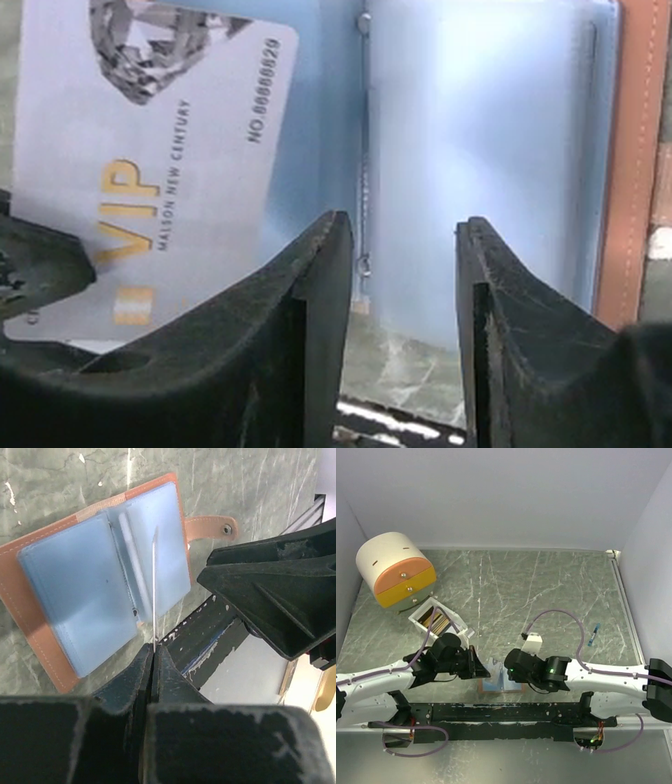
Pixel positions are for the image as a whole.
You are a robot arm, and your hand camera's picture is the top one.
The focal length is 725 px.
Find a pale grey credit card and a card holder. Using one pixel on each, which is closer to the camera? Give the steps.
Pale grey credit card: at (144, 169), depth ≈ 15.8 cm
Card holder: at (500, 140), depth ≈ 18.6 cm
Compare the depths: 15.8 < 18.6
Closer to the camera: pale grey credit card
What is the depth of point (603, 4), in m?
0.17
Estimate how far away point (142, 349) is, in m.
0.08
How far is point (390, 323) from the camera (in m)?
0.22
